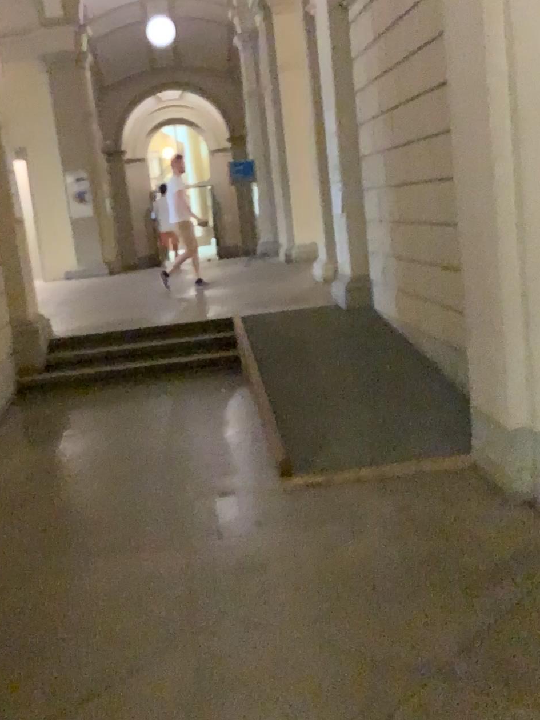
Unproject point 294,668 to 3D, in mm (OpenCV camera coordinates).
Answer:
(75, 966, 2884)

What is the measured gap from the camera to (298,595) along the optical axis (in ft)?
11.2

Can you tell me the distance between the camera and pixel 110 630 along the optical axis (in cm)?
327

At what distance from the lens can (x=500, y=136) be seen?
391cm

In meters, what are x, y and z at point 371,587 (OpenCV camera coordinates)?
(0.37, 0.84, 3.43)

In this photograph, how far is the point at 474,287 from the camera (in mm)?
4205

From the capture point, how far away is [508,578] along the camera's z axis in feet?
11.1

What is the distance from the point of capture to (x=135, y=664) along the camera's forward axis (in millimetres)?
3001

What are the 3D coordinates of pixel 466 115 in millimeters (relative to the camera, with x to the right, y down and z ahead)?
(837, -1047, 3992)

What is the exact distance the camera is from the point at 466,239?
4176mm

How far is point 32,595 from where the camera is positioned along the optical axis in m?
3.64

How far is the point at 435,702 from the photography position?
2.62m
